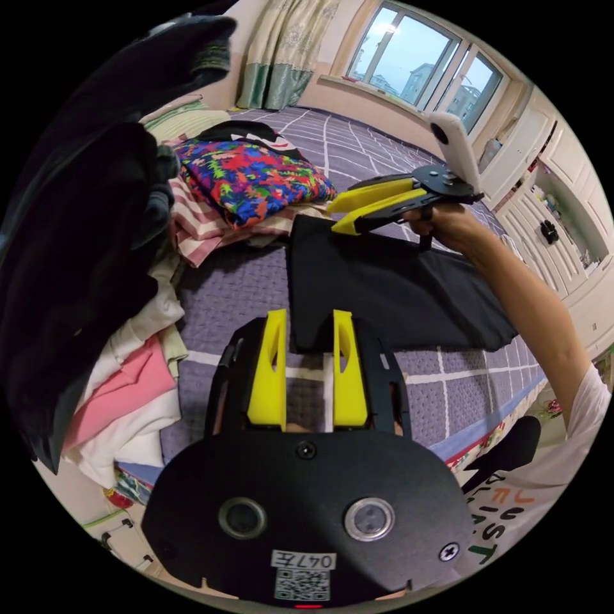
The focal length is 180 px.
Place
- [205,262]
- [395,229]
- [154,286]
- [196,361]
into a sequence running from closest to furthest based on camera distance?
1. [154,286]
2. [196,361]
3. [205,262]
4. [395,229]

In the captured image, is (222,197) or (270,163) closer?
(222,197)

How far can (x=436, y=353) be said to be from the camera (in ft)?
0.841

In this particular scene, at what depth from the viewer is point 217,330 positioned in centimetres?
19.5

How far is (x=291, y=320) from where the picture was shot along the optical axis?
8.55 inches

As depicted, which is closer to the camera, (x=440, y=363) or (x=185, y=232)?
(x=185, y=232)

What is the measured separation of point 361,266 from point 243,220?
171 mm

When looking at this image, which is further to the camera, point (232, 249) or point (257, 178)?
point (232, 249)

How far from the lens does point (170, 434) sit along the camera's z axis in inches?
5.12

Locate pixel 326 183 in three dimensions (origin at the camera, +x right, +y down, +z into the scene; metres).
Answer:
(0.028, -0.214, 0.254)

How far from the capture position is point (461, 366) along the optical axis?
26.3 cm

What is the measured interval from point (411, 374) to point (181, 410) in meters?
0.297

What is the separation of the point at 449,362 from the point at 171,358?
41.3cm

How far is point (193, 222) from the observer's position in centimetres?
15.6

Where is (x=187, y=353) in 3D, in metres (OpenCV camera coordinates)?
(-0.137, 0.046, 0.171)

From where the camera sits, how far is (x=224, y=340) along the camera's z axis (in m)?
0.193

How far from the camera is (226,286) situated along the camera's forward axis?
0.724 ft

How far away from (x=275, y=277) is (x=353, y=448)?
0.744ft

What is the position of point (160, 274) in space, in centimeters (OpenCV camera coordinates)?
(-17.2, -4.4, 16.2)

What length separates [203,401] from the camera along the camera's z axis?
15.9 centimetres

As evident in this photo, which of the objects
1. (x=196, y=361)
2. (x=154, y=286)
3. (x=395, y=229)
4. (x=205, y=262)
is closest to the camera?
(x=154, y=286)

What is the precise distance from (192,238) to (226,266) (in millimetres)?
69

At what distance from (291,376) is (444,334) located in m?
0.248
